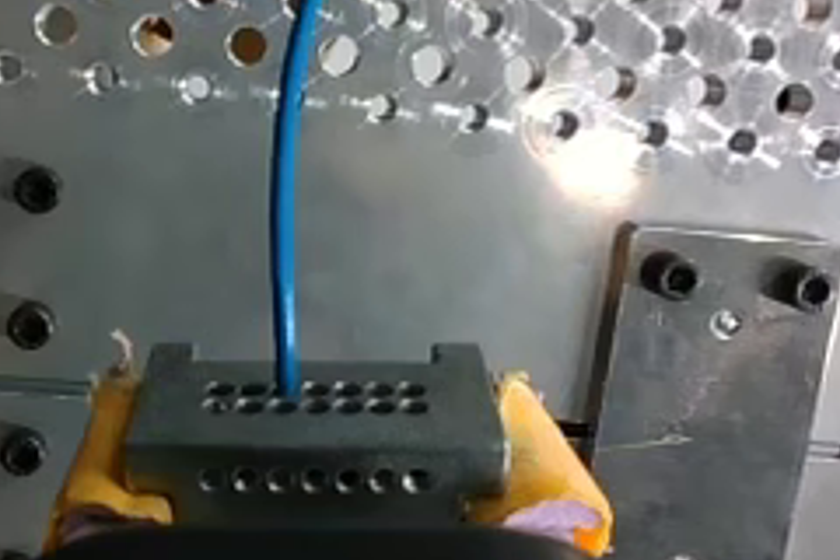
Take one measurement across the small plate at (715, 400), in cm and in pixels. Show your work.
Physical size ≈ 5.2 cm
Edge pixels: (586, 407), (806, 451)
Size in pixels = √((806 - 586)² + (451 - 407)²) = 224 px
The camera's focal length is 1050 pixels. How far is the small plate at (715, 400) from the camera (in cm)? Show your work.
Depth = focal length · physical size / size in pixels = 1050 · 5.2 / 224 = 24.4 cm
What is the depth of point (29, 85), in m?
0.223
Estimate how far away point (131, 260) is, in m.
0.232
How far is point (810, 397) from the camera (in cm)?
24.2
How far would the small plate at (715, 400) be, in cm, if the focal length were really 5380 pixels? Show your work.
Depth = focal length · physical size / size in pixels = 5380 · 5.2 / 224 = 124.9 cm
